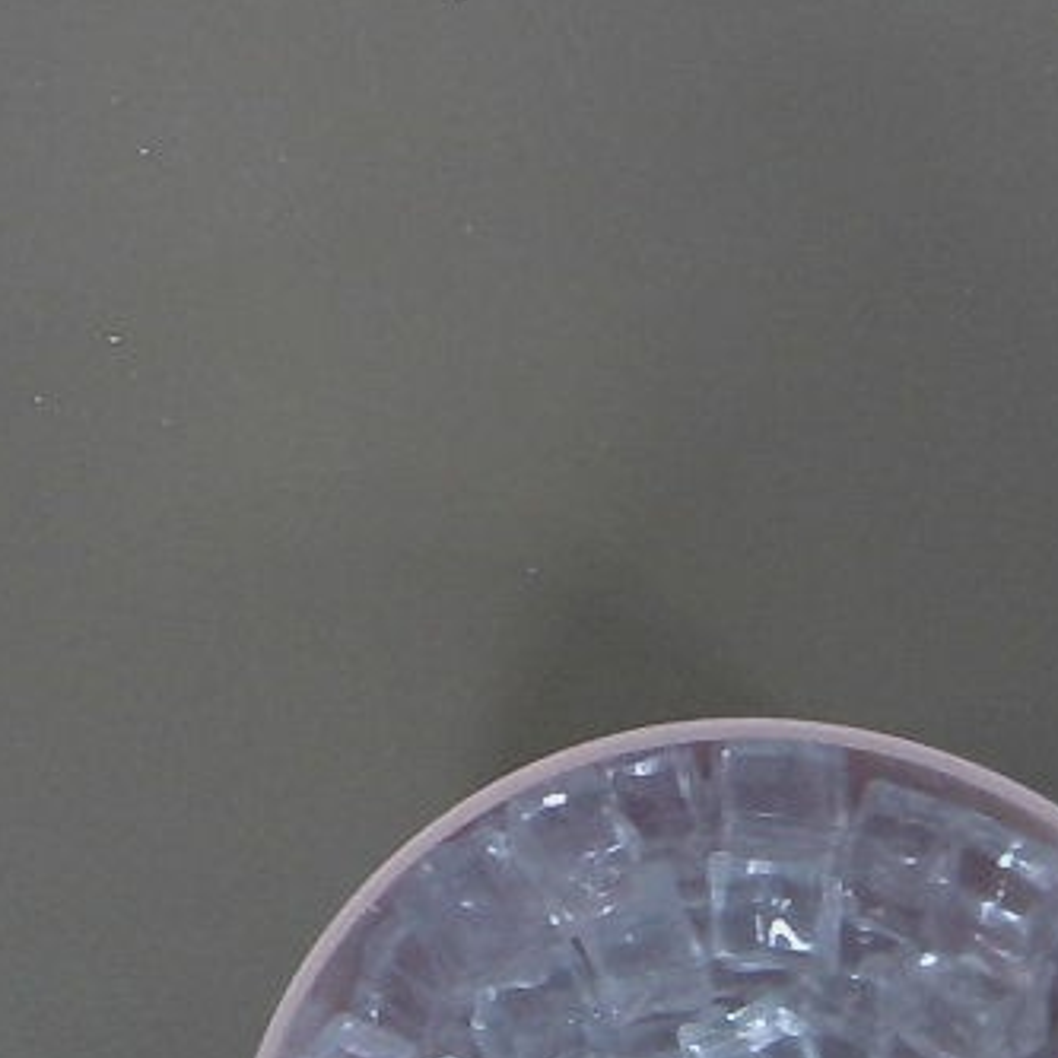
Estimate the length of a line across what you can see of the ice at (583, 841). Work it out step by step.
Real span ~ 2.4 cm
Opposite edges: (525, 873), (628, 818)
Span in the image = sqrt((628 - 525)**2 + (873 - 818)**2) = 117 px
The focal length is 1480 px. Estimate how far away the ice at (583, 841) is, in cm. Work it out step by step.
Distance from the camera = focal length * real span / span in the image = 1480 * 2.4 / 117 = 30.4 cm
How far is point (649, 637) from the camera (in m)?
0.364
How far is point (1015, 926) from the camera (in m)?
0.286
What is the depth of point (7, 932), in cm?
36.9
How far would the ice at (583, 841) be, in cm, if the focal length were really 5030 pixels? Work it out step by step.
Distance from the camera = focal length * real span / span in the image = 5030 * 2.4 / 117 = 103.2 cm
